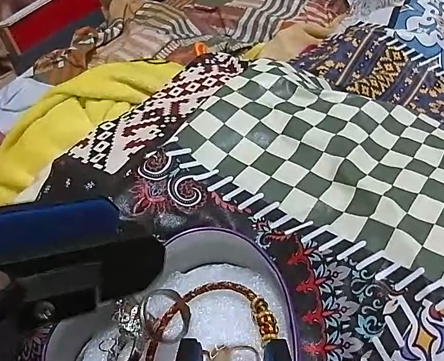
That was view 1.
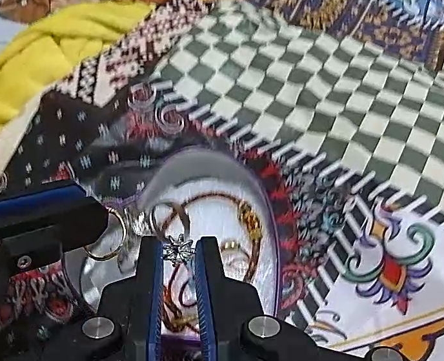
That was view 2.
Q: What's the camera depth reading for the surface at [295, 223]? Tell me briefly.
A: 20.6 centimeters, roughly.
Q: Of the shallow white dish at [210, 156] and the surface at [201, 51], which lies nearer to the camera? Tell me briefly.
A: the shallow white dish at [210, 156]
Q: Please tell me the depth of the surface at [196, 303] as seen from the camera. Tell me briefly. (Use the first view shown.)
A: 15.2 centimeters.
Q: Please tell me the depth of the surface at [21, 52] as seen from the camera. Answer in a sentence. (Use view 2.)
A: The surface at [21, 52] sits about 38.8 centimeters away.
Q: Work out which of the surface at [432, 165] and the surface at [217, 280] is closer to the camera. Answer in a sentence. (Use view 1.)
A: It's the surface at [217, 280].
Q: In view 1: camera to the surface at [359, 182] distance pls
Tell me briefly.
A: Maybe 19.2 centimeters.
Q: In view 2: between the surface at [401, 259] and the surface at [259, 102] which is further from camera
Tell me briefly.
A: Looks like the surface at [259, 102].
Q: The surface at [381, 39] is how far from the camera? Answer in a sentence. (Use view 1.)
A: The surface at [381, 39] sits about 38.3 centimeters away.
